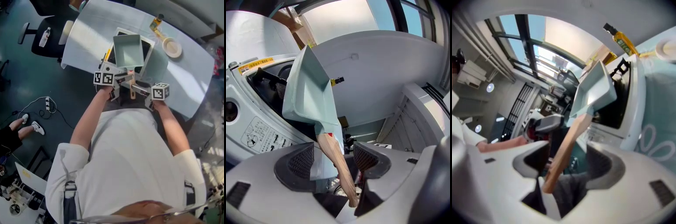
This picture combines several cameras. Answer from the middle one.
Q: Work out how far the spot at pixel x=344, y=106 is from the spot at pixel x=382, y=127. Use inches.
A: 110.9in.
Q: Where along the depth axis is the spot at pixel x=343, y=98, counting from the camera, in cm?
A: 146.6cm.
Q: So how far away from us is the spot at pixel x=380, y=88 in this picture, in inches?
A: 51.3in.
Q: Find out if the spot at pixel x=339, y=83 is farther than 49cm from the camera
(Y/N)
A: Y.
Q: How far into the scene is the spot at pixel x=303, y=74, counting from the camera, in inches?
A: 5.9in.
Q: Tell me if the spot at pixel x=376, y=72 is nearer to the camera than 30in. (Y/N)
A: N.
